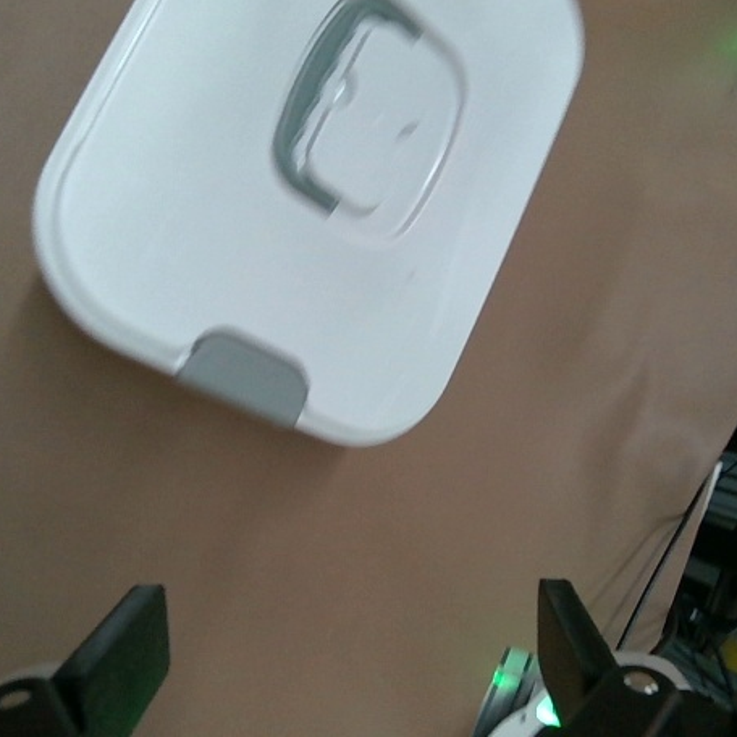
how far is the box at (197, 236) in front of gripper along the direction its pointing
A) 33 mm B) 143 mm C) 68 mm D) 16 mm
=> B
To center the gripper on the box at (197, 236), go left or right?
A) right B) left
=> B
Figure out if the end effector must move up or down in its own image frame to point at the box at (197, 236).
A) up B) down
=> A
